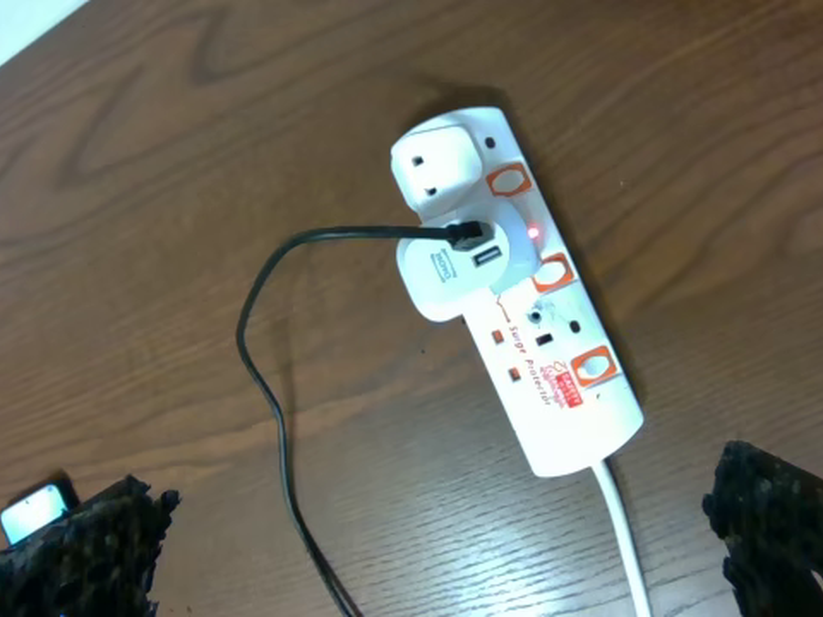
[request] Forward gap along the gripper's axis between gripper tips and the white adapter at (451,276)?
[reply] 7 inches
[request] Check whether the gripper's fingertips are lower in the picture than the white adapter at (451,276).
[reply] yep
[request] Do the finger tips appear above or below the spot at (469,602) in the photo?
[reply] above
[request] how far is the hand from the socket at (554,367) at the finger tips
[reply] 8 inches
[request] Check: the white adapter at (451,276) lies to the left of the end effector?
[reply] nope
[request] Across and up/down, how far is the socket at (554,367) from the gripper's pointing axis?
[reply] 3 inches to the right, then 3 inches down
